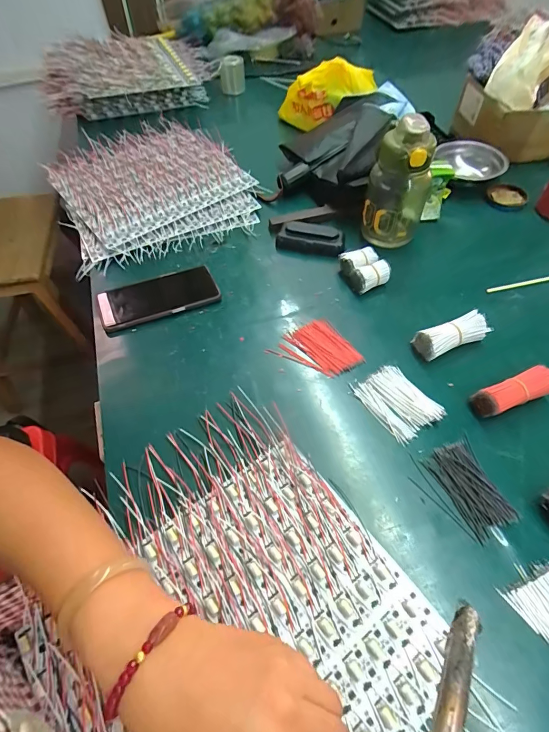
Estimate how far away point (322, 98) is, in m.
0.720
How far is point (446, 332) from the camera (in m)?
0.466
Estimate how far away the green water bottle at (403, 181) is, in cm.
55.6
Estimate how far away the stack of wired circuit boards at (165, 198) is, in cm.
69.2
